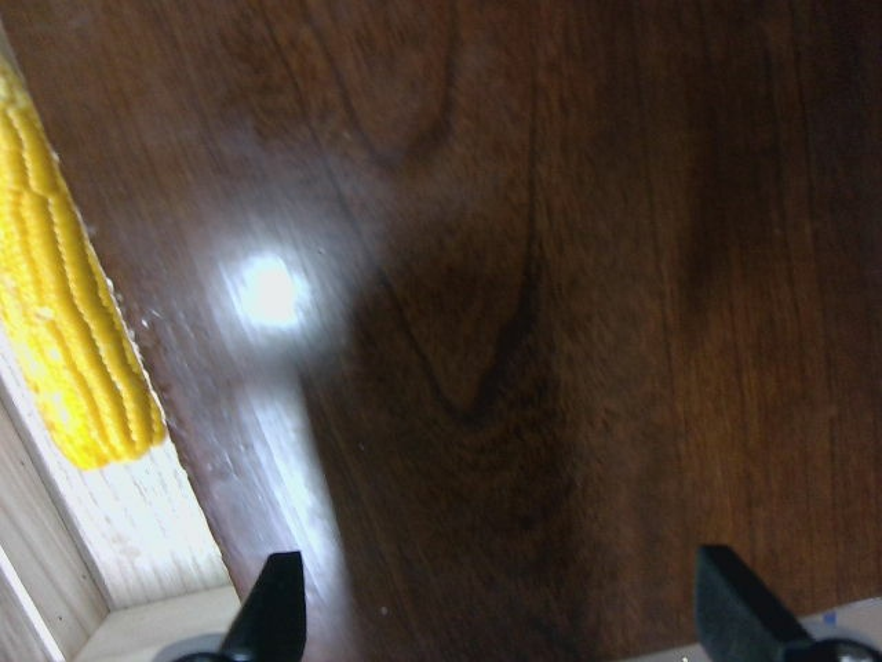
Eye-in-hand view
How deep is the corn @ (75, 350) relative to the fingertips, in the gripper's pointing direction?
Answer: ~10.7 cm
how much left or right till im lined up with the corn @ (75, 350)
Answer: left 16.6 cm
